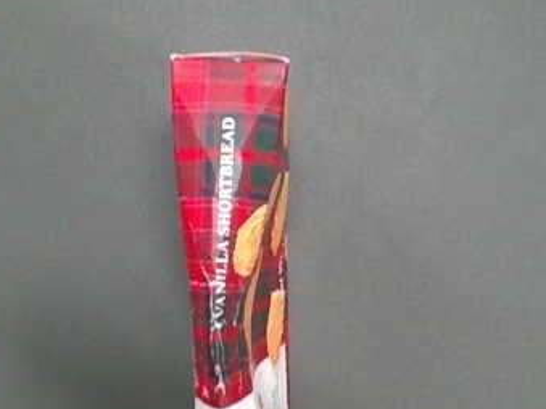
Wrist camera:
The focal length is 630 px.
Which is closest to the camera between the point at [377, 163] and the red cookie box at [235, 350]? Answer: the red cookie box at [235, 350]
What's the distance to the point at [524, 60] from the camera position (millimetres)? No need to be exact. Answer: around 331 millimetres
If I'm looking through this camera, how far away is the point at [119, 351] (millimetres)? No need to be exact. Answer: around 320 millimetres
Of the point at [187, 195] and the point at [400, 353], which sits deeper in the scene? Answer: the point at [400, 353]
